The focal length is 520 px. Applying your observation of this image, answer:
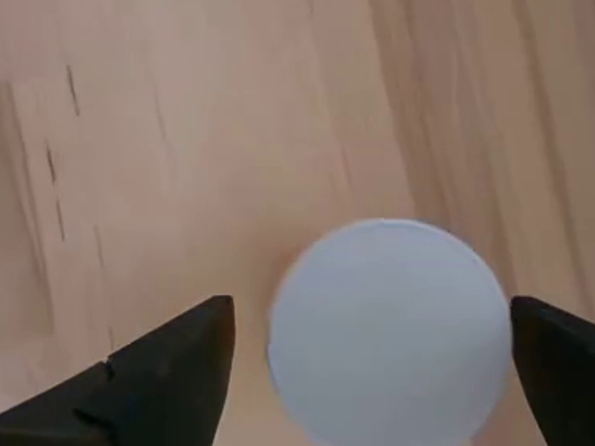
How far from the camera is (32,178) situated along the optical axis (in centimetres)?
15.0

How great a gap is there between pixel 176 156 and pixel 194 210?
0.017 meters

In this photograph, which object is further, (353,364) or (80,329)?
(80,329)

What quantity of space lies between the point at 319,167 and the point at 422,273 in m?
0.074

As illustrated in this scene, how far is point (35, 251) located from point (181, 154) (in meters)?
0.049

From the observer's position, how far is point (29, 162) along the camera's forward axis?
150mm

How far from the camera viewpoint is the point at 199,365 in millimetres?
85

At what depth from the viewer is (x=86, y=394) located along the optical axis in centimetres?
6.5

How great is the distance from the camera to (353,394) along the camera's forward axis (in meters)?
0.088

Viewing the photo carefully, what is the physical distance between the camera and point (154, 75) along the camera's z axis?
0.506 feet

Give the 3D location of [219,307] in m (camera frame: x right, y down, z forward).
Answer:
(-0.015, 0.016, 0.100)

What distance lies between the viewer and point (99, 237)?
0.497 ft

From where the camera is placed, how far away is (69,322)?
15.0cm

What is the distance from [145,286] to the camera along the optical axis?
5.98 inches

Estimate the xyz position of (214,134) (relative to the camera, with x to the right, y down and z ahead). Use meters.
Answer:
(-0.024, -0.026, 0.155)

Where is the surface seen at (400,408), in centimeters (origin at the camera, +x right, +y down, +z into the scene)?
(1.8, 3.3, 8.9)

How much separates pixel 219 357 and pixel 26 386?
0.274 feet

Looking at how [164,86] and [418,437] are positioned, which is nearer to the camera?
[418,437]

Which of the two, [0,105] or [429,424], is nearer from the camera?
[429,424]

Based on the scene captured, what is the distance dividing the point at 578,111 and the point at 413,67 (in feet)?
0.192
